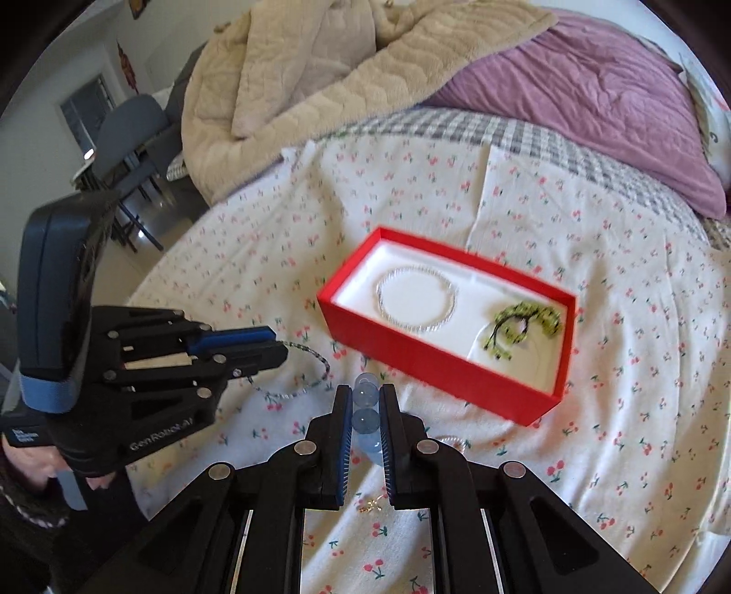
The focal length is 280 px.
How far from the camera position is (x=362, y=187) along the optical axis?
349mm

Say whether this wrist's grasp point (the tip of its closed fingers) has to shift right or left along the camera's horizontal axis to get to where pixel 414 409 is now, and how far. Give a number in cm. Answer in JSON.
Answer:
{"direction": "right", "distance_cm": 3.4}

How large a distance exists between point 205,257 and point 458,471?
1.454 feet

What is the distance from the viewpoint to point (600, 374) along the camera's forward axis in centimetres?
17.7

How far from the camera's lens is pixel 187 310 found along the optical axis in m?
0.323

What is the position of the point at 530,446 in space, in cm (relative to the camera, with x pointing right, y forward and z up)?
(11.9, 16.6, -9.1)

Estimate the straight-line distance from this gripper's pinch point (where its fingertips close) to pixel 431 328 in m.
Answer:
0.087

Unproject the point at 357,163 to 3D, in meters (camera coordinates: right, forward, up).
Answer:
(-0.014, 0.387, 0.244)

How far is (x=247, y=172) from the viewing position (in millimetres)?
496

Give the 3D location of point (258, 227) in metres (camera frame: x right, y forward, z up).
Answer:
(-0.166, 0.394, 0.145)

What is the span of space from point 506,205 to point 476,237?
79mm

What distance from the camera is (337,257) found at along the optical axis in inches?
11.35

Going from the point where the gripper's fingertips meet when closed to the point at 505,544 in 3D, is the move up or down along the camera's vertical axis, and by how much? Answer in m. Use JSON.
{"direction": "down", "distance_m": 0.016}

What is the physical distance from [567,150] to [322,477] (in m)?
0.538

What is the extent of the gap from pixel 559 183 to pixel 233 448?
0.470m

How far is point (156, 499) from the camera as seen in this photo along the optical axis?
177 mm

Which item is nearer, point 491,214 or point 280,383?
point 280,383

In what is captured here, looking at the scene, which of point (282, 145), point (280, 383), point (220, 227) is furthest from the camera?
point (282, 145)

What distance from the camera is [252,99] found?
19.18 inches

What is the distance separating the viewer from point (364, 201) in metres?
0.332

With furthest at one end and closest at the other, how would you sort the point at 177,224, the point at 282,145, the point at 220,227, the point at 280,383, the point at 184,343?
the point at 177,224 → the point at 282,145 → the point at 220,227 → the point at 280,383 → the point at 184,343

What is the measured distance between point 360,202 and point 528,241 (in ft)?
0.668

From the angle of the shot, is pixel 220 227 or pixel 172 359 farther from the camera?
pixel 220 227

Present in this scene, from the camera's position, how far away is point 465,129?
0.356 m

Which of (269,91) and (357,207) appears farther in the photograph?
(269,91)

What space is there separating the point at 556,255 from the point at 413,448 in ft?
0.902

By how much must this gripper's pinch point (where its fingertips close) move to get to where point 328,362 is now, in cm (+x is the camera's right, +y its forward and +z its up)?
(-3.3, 10.6, 0.2)
